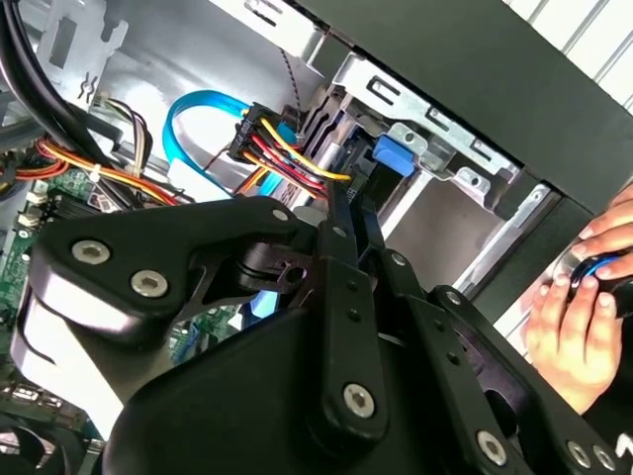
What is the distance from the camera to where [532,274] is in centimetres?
16.8

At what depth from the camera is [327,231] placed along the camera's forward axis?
12.0 centimetres

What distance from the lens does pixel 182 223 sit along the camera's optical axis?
0.090 meters

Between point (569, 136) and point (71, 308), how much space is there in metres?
0.163

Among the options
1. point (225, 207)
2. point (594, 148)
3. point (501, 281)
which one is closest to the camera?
point (225, 207)

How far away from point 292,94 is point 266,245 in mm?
209

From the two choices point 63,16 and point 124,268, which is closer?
point 124,268

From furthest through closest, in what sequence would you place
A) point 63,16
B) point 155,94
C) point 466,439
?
1. point 155,94
2. point 63,16
3. point 466,439

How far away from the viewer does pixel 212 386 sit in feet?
0.210

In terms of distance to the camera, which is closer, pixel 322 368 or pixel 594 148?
pixel 322 368

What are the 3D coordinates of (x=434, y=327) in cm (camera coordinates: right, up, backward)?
(2.8, -2.2, -9.3)

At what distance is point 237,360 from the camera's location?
0.232 ft

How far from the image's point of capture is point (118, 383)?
0.065 metres

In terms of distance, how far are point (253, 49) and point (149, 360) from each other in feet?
0.833

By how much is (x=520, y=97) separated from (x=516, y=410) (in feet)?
0.334

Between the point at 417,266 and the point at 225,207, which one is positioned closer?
the point at 225,207

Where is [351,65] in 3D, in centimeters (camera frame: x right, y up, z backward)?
(1.2, 5.6, -12.9)

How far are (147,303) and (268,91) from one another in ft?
0.815

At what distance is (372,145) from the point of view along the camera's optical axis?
15.9cm

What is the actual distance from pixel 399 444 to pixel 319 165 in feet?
0.391

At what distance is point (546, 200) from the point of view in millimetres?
159

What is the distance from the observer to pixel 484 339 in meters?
0.104

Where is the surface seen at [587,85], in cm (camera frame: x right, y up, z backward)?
(9.5, 5.2, -13.5)
